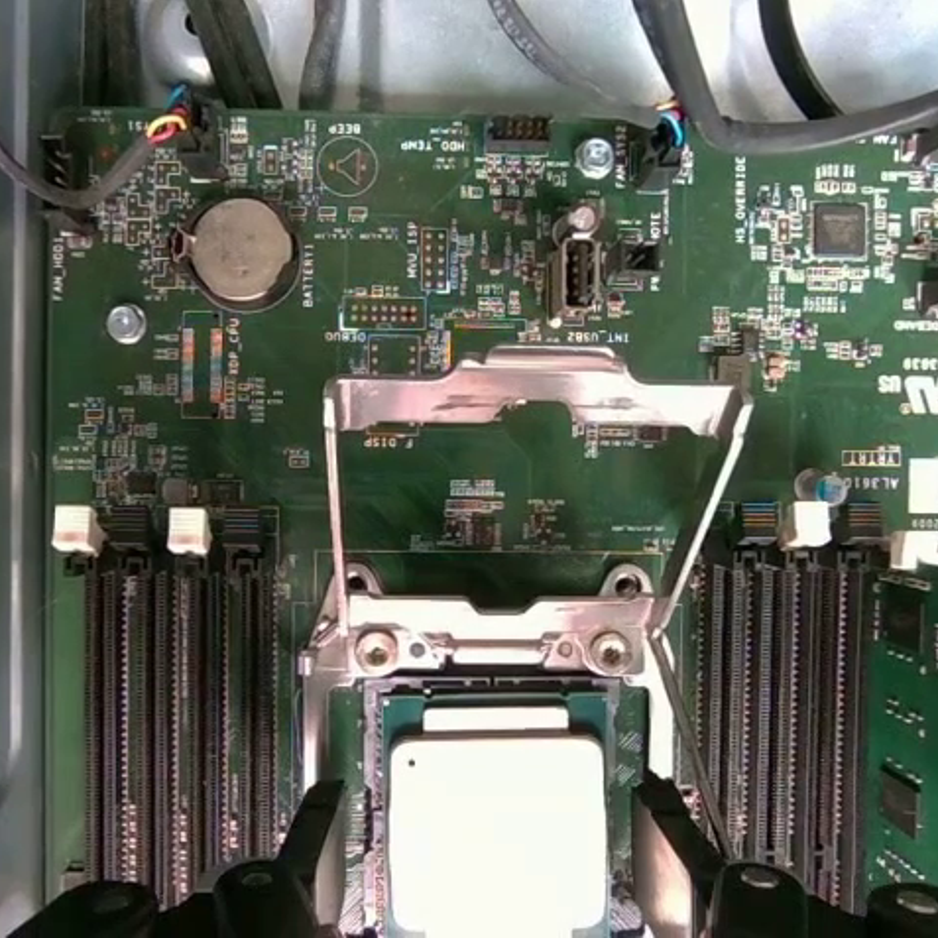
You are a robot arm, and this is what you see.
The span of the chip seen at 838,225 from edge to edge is 1.1 cm.
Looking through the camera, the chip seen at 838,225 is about 15.9 cm away.
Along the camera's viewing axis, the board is 16.0 cm out.
